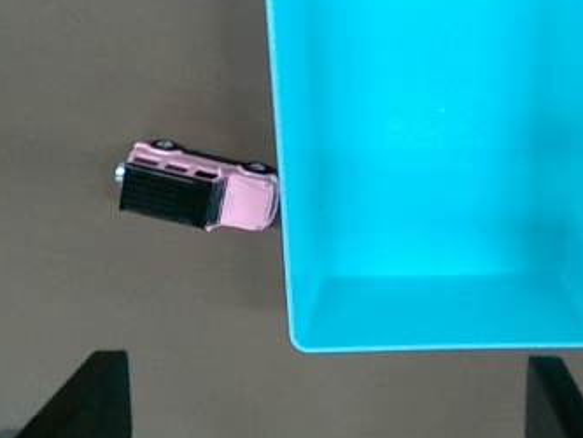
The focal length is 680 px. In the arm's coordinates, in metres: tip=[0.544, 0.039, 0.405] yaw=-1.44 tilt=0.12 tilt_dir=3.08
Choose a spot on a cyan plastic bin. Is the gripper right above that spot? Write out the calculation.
Cyan plastic bin: pixel (450, 42)
Spot straight below the gripper: (371, 81)
Gap right in the picture ≈ 0.064 m
Gap up in the picture ≈ 0.031 m
Picture right, in the arm's axes = (cos(yaw), sin(yaw)) = (cos(-1.44), sin(-1.44)) = (0.130, -0.991)
Picture up, in the arm's axes = (-sin(yaw), cos(yaw)) = (0.991, 0.130)
Move = gap right × picture right + gap up × picture up = 0.064 × (0.130, -0.991) + 0.031 × (0.991, 0.130) = (0.039, -0.059) m
Target = tip + move = (0.544, 0.039) + (0.039, -0.059) = (0.583, -0.020) m
Length of the move = √(0.039² + (-0.059)²) = 0.071 m
Lined up (within 0.02 m)? 0.071 ≥ 0.02, so no
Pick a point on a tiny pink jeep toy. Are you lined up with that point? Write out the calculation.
Tiny pink jeep toy: pixel (174, 183)
Spot straight below the gripper: (371, 81)
Gap right in the picture ≈ -0.157 m
Gap up in the picture ≈ -0.074 m
Picture right, in the arm's axes = (cos(yaw), sin(yaw)) = (cos(-1.44), sin(-1.44)) = (0.130, -0.991)
Picture up, in the arm's axes = (-sin(yaw), cos(yaw)) = (0.991, 0.130)
Move = gap right × picture right + gap up × picture up = -0.157 × (0.130, -0.991) + (-0.074) × (0.991, 0.130) = (-0.094, 0.146) m
Target = tip + move = (0.544, 0.039) + (-0.094, 0.146) = (0.450, 0.185) m
Length of the move = √((-0.094)² + 0.146²) = 0.174 m
Lined up (within 0.02 m)? 0.174 ≥ 0.02, so no
